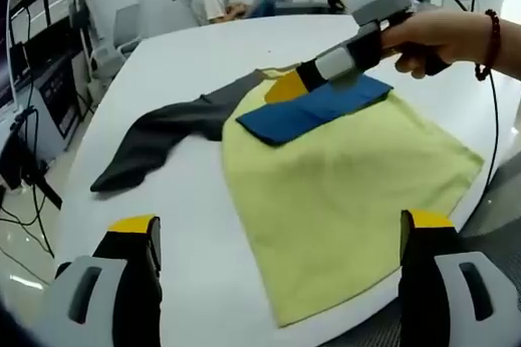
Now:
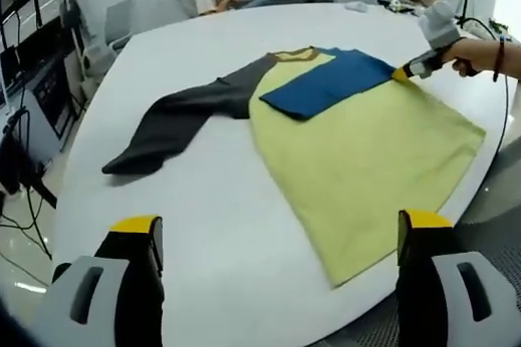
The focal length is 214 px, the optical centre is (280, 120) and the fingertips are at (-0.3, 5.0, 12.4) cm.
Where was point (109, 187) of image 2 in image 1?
[97, 200]
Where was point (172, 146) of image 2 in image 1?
[153, 161]
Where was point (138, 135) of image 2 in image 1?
[120, 151]
